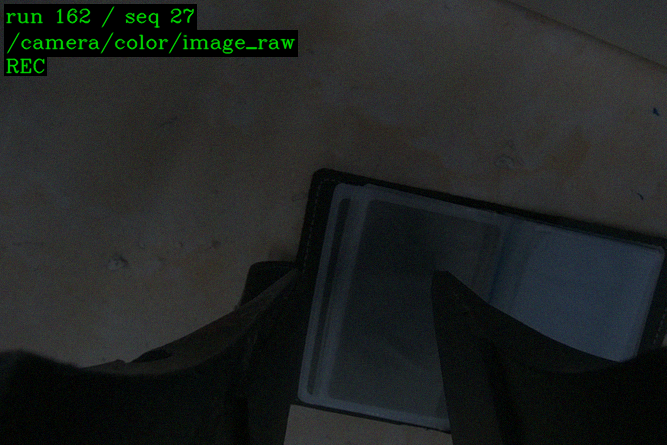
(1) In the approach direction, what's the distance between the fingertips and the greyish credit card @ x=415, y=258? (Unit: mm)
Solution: approx. 14 mm
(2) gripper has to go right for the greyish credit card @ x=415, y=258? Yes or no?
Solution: yes
